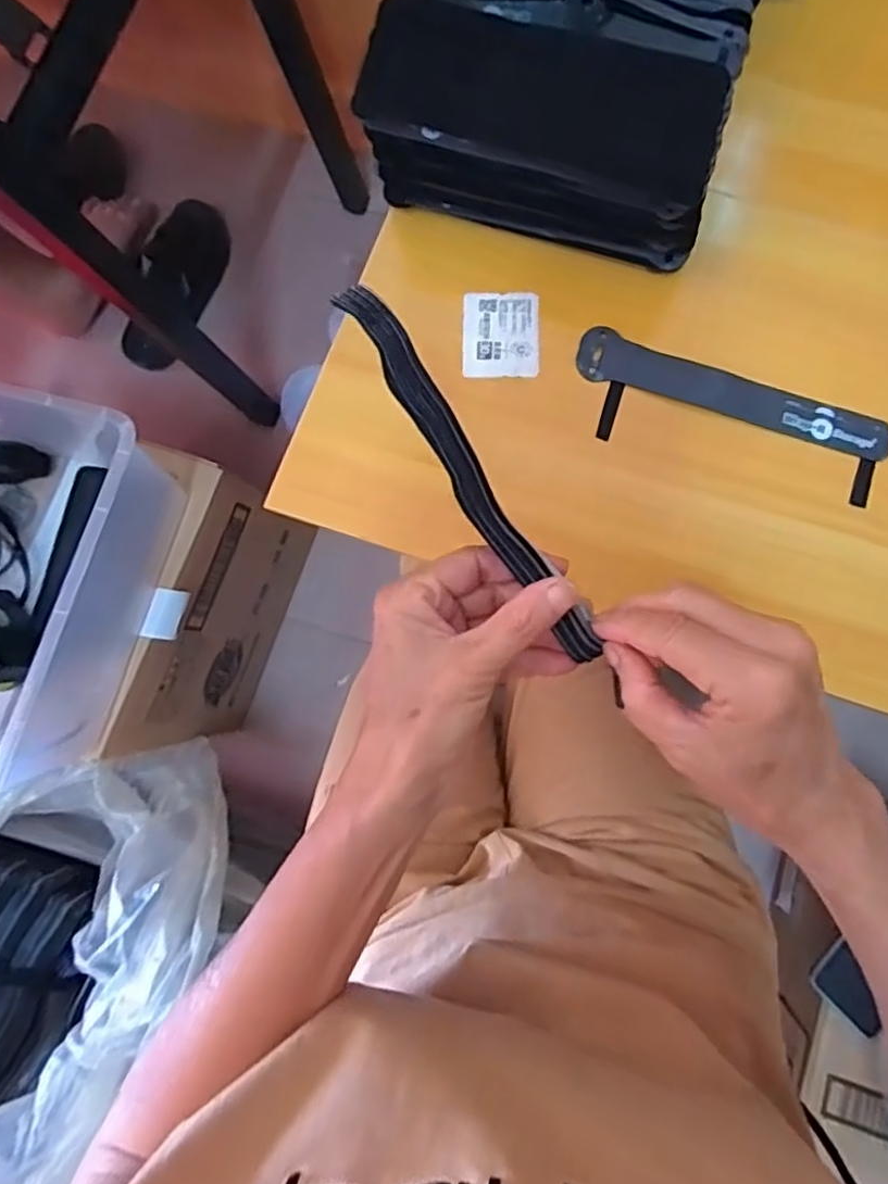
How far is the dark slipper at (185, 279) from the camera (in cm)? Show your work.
Edges: (215, 208), (128, 360)
Actual size across the line of sight: about 25.2 cm
Apparent size = sqrt((215 - 128)^2 + (360 - 208)^2) = 175 px
Focal length: about 690 px
Depth = focal length * actual size / apparent size = 690 * 25.2 / 175 = 99.4 cm
